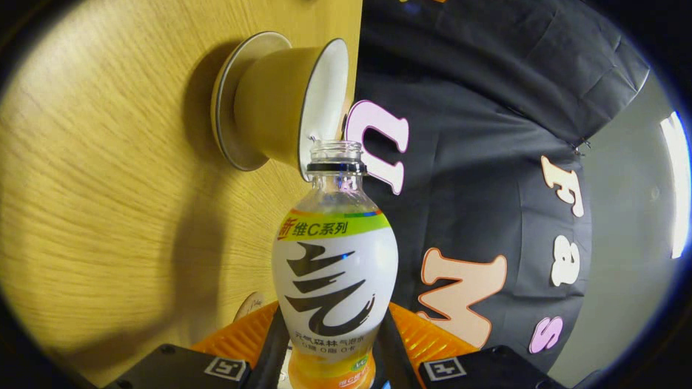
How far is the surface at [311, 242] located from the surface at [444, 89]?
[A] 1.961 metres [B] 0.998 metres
B
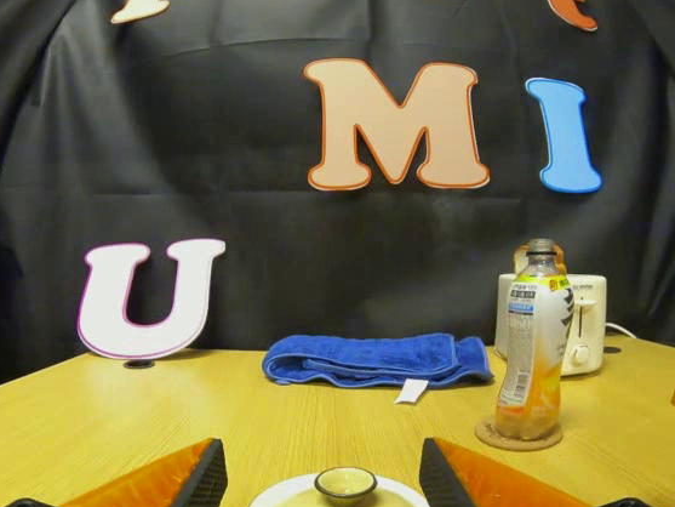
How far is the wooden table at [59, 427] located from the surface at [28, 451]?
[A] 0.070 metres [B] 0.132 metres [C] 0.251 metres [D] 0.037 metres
A
